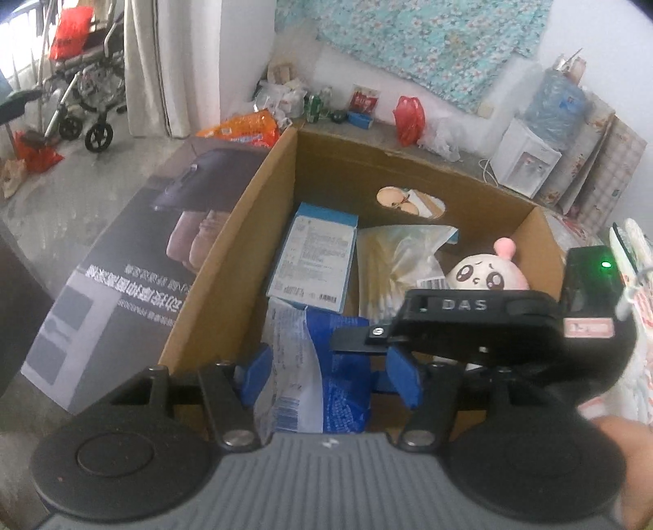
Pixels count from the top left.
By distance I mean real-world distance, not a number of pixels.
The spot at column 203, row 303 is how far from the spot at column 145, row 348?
Just about 7.7 inches.

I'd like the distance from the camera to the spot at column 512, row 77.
44.8 inches or so.

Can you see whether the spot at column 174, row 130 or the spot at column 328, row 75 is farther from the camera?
The spot at column 328, row 75.

